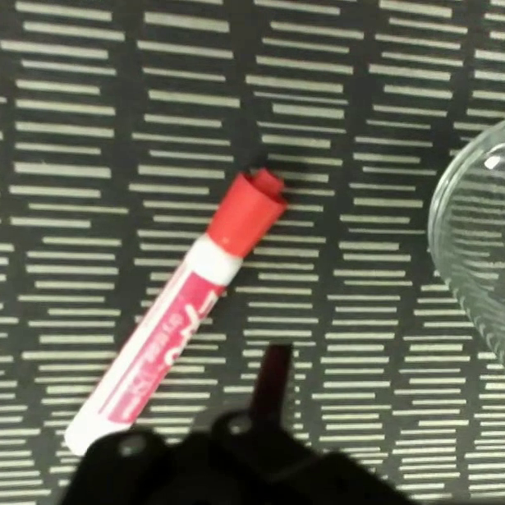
Side to side, the width of the marker is about 17 millimetres.
From where the picture was taken, the marker is about 200 millimetres away.
